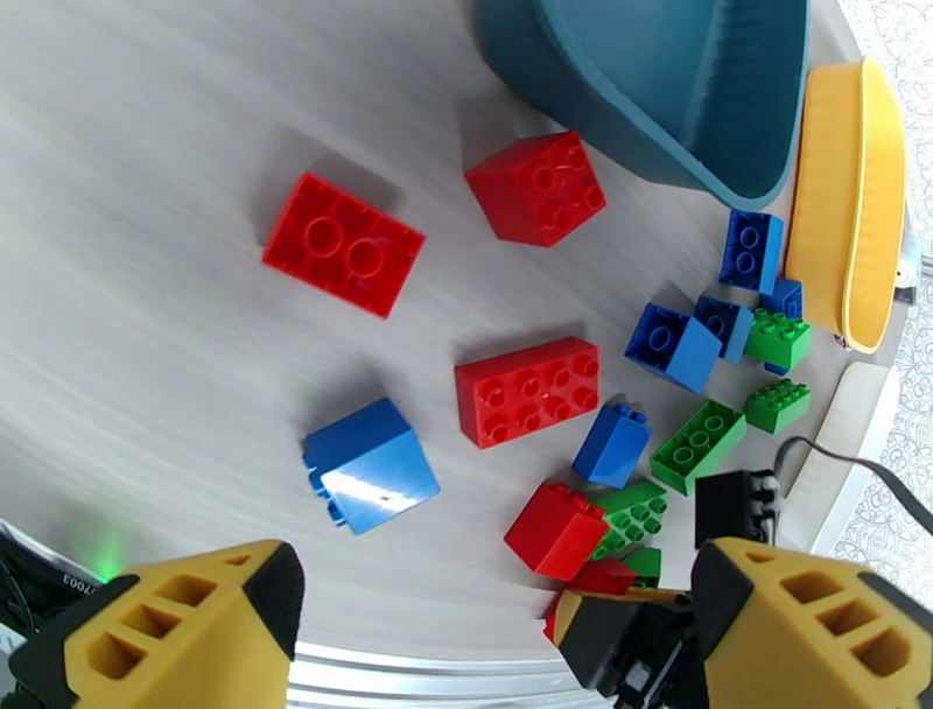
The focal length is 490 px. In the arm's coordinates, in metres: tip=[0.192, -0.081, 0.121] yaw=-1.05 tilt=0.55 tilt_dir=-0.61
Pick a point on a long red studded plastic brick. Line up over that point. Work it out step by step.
Long red studded plastic brick: at (513, 394)
Spot straight below the gripper: (339, 404)
Gap right in the image ≈ 0.069 m
Gap up in the image ≈ 0.000 m
Image right, in the arm's axes = (cos(yaw), sin(yaw)) = (cos(-1.05), sin(-1.05)) = (0.498, -0.867)
Image up, in the arm's axes = (-sin(yaw), cos(yaw)) = (0.867, 0.498)
Move = gap right × image right + gap up × image up = 0.069 × (0.498, -0.867) + 0.000 × (0.867, 0.498) = (0.034, -0.060) m
Goal = tip + move = (0.192, -0.081) + (0.034, -0.060) = (0.226, -0.141) m
Distance to move = √(0.034² + (-0.060)²) = 0.069 m
Lined up to begin with (within 0.02 m)? 0.069 ≥ 0.02, so no
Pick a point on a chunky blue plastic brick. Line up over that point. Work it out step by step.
Chunky blue plastic brick: at (371, 474)
Spot straight below the gripper: (339, 404)
Gap right in the image ≈ 0.002 m
Gap up in the image ≈ -0.016 m
Image right, in the arm's axes = (cos(yaw), sin(yaw)) = (cos(-1.05), sin(-1.05)) = (0.498, -0.867)
Image up, in the arm's axes = (-sin(yaw), cos(yaw)) = (0.867, 0.498)
Move = gap right × image right + gap up × image up = 0.002 × (0.498, -0.867) + (-0.016) × (0.867, 0.498) = (-0.013, -0.010) m
Goal = tip + move = (0.192, -0.081) + (-0.013, -0.010) = (0.179, -0.091) m
Distance to move = √((-0.013)² + (-0.010)²) = 0.016 m
Lined up to begin with (within 0.02 m)? 0.016 < 0.02, so yes
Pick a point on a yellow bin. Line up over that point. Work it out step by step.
Yellow bin: at (847, 225)
Spot straight below the gripper: (339, 404)
Gap right in the image ≈ 0.316 m
Gap up in the image ≈ 0.090 m
Image right, in the arm's axes = (cos(yaw), sin(yaw)) = (cos(-1.05), sin(-1.05)) = (0.498, -0.867)
Image up, in the arm's axes = (-sin(yaw), cos(yaw)) = (0.867, 0.498)
Move = gap right × image right + gap up × image up = 0.316 × (0.498, -0.867) + 0.090 × (0.867, 0.498) = (0.235, -0.229) m
Goal = tip + move = (0.192, -0.081) + (0.235, -0.229) = (0.427, -0.310) m
Distance to move = √(0.235² + (-0.229)²) = 0.328 m
Lined up to begin with (within 0.02 m)? 0.328 ≥ 0.02, so no
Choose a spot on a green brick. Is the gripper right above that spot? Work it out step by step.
Green brick: at (704, 441)
Spot straight below the gripper: (339, 404)
Gap right in the image ≈ 0.220 m
Gap up in the image ≈ -0.061 m
Image right, in the arm's axes = (cos(yaw), sin(yaw)) = (cos(-1.05), sin(-1.05)) = (0.498, -0.867)
Image up, in the arm's axes = (-sin(yaw), cos(yaw)) = (0.867, 0.498)
Move = gap right × image right + gap up × image up = 0.220 × (0.498, -0.867) + (-0.061) × (0.867, 0.498) = (0.057, -0.221) m
Goal = tip + move = (0.192, -0.081) + (0.057, -0.221) = (0.249, -0.302) m
Distance to move = √(0.057² + (-0.221)²) = 0.228 m
Lined up (within 0.02 m)? 0.228 ≥ 0.02, so no
